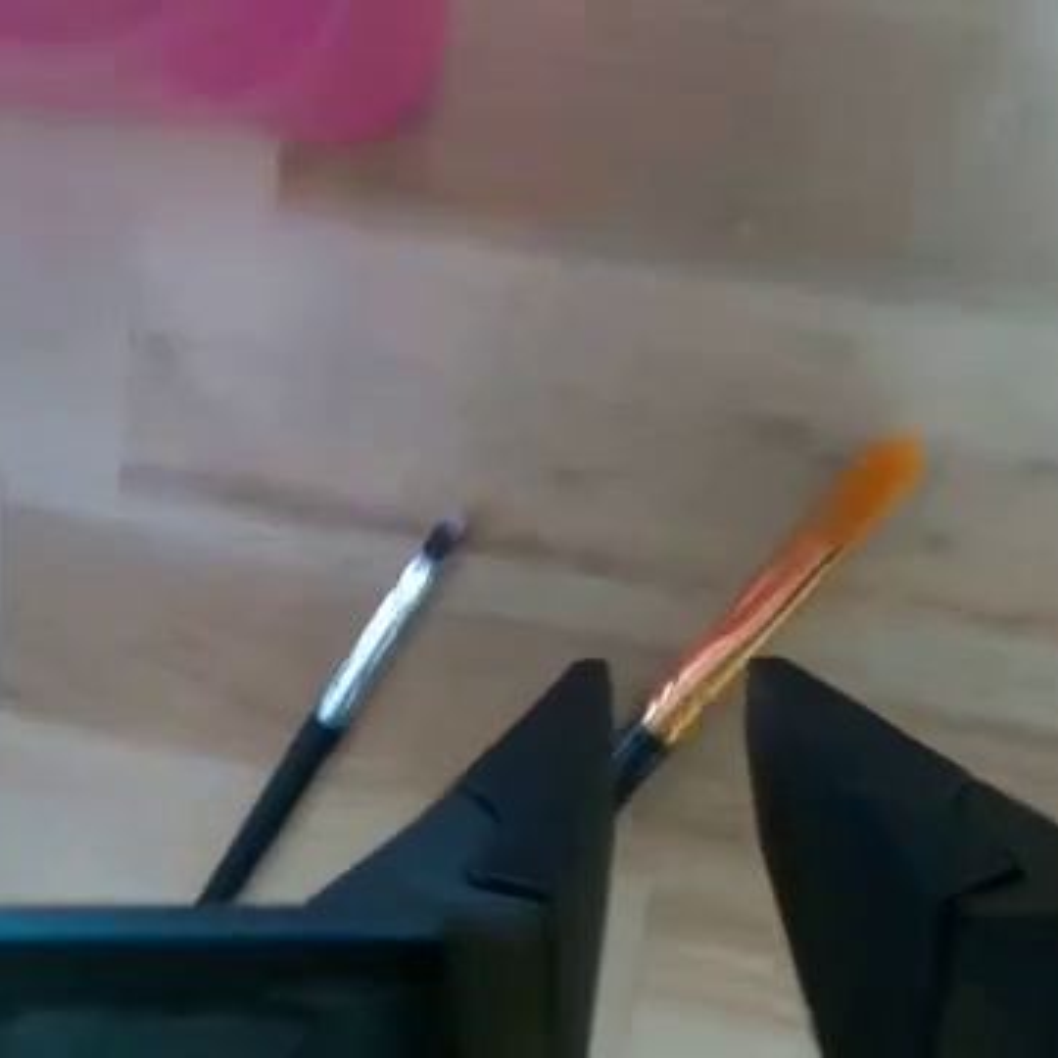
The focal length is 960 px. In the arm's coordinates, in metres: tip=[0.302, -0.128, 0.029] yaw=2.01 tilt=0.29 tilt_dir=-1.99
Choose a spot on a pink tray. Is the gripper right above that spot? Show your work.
Pink tray: pixel (321, 69)
Going straight down, the gripper lands at: (721, 615)
Error right in the picture ≈ -0.061 m
Error up in the picture ≈ 0.082 m
Picture right, in the arm's axes = (cos(yaw), sin(yaw)) = (cos(2.01), sin(2.01)) = (-0.425, 0.905)
Picture up, in the arm's axes = (-sin(yaw), cos(yaw)) = (-0.905, -0.425)
Move = error right * picture right + error up * picture up = -0.061 * (-0.425, 0.905) + 0.082 * (-0.905, -0.425) = (-0.048, -0.090) m
Target = tip + move = (0.302, -0.128) + (-0.048, -0.090) = (0.254, -0.218) m
Length of the move = sqrt((-0.048)^2 + (-0.090)^2) = 0.102 m
Lined up (within 0.02 m)? 0.102 >= 0.02, so no
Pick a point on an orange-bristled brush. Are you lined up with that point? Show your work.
Orange-bristled brush: pixel (883, 474)
Going straight down, the gripper lands at: (721, 615)
Error right in the picture ≈ 0.024 m
Error up in the picture ≈ 0.022 m
Picture right, in the arm's axes = (cos(yaw), sin(yaw)) = (cos(2.01), sin(2.01)) = (-0.425, 0.905)
Picture up, in the arm's axes = (-sin(yaw), cos(yaw)) = (-0.905, -0.425)
Move = error right * picture right + error up * picture up = 0.024 * (-0.425, 0.905) + 0.022 * (-0.905, -0.425) = (-0.030, 0.012) m
Target = tip + move = (0.302, -0.128) + (-0.030, 0.012) = (0.272, -0.116) m
Length of the move = sqrt((-0.030)^2 + 0.012^2) = 0.032 m
Lined up (within 0.02 m)? 0.032 >= 0.02, so no
